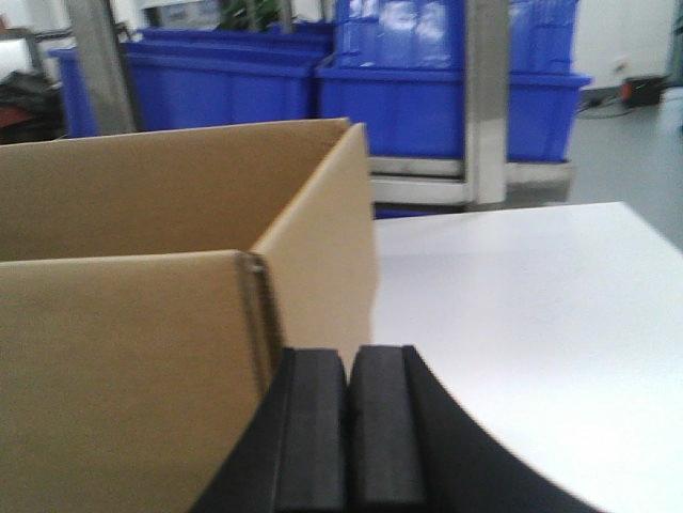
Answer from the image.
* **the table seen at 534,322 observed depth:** 23 inches
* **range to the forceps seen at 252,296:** not in the image
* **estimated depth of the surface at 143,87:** 36 inches
